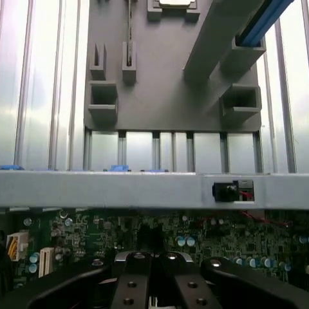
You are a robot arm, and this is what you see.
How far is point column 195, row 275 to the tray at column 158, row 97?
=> approx. 23.9 centimeters
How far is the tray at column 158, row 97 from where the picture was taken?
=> approx. 30.5 centimeters
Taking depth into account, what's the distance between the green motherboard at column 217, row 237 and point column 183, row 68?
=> approx. 20.1 centimeters
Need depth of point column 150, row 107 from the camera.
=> approx. 30.2 centimeters
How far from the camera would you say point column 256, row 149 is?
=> approx. 31.1 centimeters
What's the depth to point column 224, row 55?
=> approx. 30.4 centimeters
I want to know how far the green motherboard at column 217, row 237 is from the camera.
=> approx. 26.3 centimeters
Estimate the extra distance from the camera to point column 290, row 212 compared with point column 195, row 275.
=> approx. 18.1 centimeters
